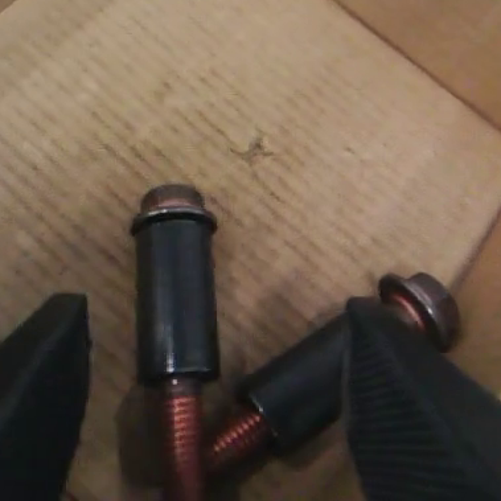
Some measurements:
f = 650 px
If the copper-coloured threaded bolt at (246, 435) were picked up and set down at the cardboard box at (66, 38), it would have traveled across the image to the left.
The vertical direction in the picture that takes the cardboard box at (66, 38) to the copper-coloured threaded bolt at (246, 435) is down.
